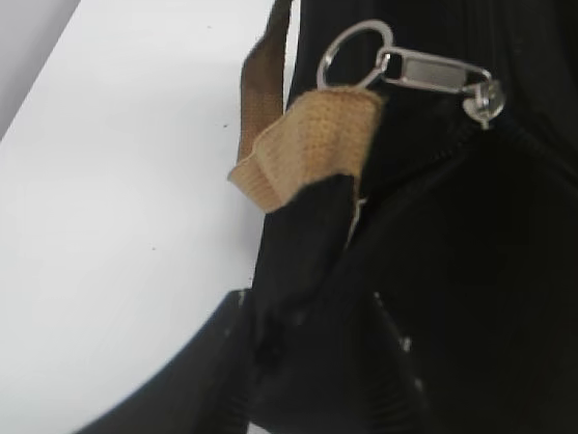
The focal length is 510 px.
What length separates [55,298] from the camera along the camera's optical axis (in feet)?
0.975

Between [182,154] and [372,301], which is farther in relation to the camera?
[182,154]

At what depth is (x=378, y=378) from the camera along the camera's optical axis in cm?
9.8

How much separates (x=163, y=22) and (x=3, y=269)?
204 millimetres

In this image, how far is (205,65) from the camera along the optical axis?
35.3 centimetres

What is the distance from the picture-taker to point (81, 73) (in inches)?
14.76

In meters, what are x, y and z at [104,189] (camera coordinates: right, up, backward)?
(-0.116, 0.018, -0.325)

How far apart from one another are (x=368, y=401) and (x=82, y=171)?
11.06 inches

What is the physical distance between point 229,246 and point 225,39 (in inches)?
6.27

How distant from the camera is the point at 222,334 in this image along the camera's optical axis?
0.096 metres

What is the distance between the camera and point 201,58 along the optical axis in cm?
35.7

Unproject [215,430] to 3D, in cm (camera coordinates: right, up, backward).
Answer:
(-1.1, -3.1, -7.7)

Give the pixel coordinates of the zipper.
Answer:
(438, 70)

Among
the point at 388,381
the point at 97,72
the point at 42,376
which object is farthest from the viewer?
the point at 97,72

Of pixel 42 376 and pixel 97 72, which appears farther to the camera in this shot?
pixel 97 72

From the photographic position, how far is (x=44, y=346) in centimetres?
28.6

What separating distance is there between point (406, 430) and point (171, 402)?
1.35 inches

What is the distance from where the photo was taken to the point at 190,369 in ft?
0.279
